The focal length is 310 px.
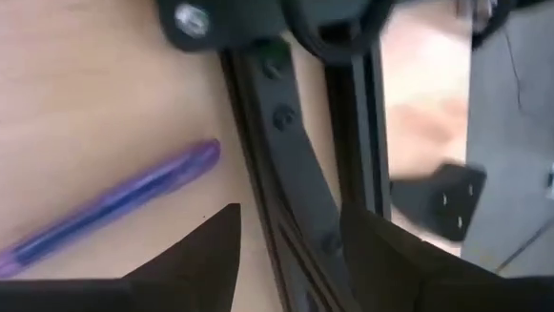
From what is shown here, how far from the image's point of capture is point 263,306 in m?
0.181

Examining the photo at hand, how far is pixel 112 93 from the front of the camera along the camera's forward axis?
11.3 cm

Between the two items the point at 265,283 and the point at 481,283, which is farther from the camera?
the point at 265,283

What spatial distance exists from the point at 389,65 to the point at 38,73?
0.164 metres

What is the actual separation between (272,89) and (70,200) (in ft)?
0.290

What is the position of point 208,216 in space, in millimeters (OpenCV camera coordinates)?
(-33, 29, 146)

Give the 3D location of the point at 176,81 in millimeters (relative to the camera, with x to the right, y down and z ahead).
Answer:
(-41, -30, 124)

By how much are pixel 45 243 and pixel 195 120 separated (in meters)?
0.073

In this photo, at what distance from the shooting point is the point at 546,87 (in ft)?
6.469

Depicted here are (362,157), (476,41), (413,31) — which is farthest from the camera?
(476,41)

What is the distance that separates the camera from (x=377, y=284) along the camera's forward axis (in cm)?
7.9

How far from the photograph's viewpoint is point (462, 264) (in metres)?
0.063

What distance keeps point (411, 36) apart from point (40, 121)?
189 mm

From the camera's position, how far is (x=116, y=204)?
0.392 feet

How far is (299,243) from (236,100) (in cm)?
6.7

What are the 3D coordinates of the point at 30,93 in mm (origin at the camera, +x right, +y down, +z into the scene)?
(-83, -21, 99)

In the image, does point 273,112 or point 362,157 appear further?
point 362,157

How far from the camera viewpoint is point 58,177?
10.9cm

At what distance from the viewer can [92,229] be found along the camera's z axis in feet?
0.385

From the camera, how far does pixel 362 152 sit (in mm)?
157

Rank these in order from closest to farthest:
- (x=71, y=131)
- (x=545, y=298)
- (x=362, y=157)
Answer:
(x=545, y=298)
(x=71, y=131)
(x=362, y=157)

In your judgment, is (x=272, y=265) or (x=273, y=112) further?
(x=272, y=265)

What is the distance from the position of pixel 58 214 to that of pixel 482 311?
0.431ft
